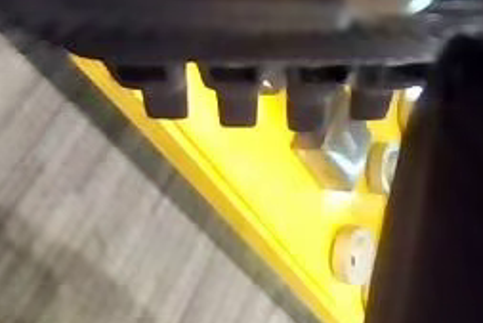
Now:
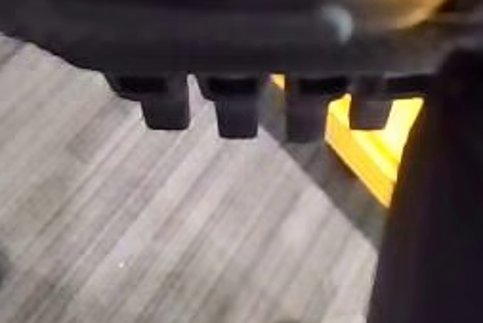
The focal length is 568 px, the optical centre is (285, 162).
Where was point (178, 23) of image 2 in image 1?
on the gripper
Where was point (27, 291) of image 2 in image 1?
out of view
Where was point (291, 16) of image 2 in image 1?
on the gripper
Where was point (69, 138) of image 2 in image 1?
out of view
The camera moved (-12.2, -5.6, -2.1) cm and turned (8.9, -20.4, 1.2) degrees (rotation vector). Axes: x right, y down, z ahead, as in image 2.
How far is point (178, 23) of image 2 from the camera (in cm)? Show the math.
Same point in image 1: it moves with the camera, so can't triangulate
Depth ~ 6.4 cm
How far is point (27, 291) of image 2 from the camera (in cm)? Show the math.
Same point in image 1: out of view, so can't triangulate
Depth ~ 63.0 cm
